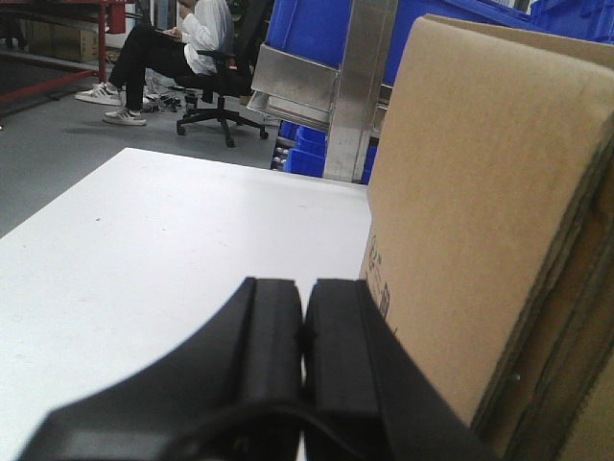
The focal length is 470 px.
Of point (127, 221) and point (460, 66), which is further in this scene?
point (127, 221)

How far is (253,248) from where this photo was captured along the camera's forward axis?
21.52 inches

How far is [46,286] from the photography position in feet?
1.379

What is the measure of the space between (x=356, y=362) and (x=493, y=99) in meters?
0.118

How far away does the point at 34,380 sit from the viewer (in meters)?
0.328

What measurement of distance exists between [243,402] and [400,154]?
235 millimetres

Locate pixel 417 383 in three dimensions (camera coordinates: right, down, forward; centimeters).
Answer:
(1.9, 2.8, 7.6)

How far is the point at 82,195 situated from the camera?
591mm

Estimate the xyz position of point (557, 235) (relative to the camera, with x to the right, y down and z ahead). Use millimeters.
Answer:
(66, 7, 121)

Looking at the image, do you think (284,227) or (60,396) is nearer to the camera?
(60,396)

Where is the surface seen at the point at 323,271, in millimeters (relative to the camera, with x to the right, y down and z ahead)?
(32, 69, 525)

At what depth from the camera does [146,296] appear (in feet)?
1.423

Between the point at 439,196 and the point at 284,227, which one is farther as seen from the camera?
the point at 284,227

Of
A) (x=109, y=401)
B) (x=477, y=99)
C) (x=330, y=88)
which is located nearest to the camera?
(x=109, y=401)

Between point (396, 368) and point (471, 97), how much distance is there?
5.41 inches

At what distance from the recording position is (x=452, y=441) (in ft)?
0.203

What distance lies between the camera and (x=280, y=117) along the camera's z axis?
0.775 m

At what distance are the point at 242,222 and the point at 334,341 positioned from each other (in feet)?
1.709

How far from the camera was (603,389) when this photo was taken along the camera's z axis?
128 mm

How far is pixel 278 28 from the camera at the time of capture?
0.718m

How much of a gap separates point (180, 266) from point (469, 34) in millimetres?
365

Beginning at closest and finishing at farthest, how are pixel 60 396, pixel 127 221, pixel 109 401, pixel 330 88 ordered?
pixel 109 401 < pixel 60 396 < pixel 127 221 < pixel 330 88

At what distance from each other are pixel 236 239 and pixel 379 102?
0.334 m
